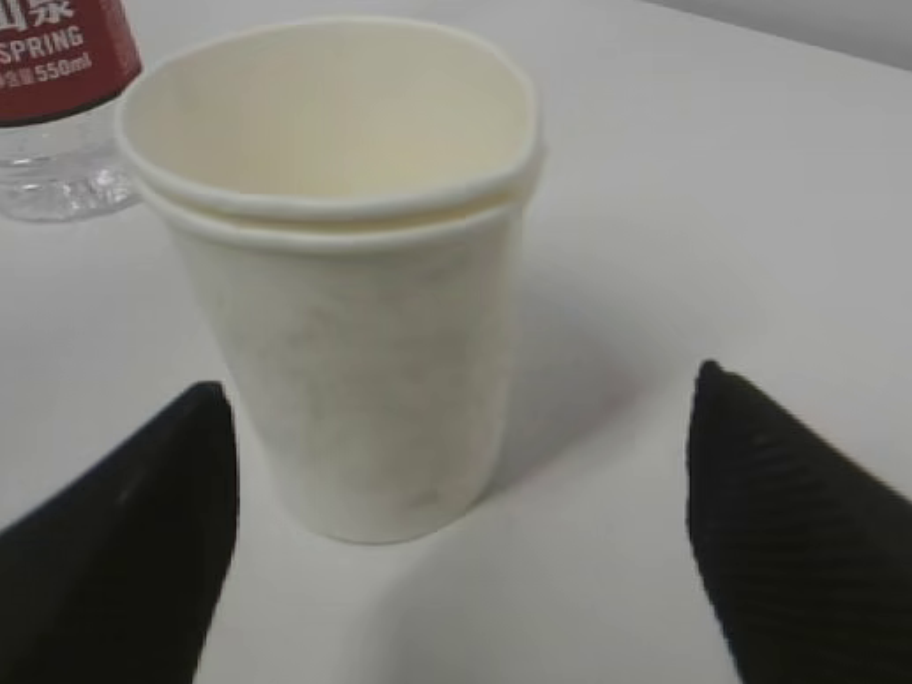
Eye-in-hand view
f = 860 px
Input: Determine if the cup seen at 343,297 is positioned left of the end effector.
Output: Yes
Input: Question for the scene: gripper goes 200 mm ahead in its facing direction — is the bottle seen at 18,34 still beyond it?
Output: No
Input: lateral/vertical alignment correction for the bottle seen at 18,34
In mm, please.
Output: Left 122 mm, up 26 mm
